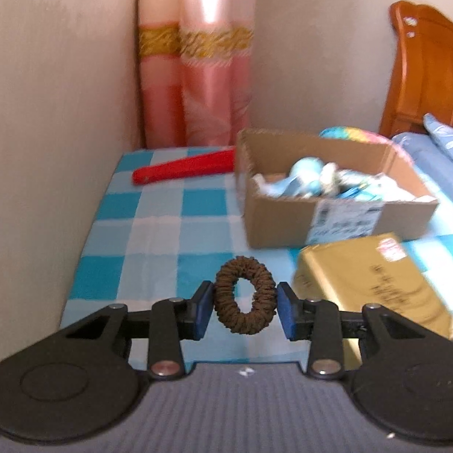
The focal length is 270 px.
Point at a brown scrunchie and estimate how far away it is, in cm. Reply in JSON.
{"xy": [241, 323], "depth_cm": 12.8}
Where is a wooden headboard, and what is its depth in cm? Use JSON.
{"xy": [451, 73], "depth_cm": 84.3}
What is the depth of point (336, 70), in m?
0.98
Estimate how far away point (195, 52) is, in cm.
39.2
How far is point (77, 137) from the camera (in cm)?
24.7
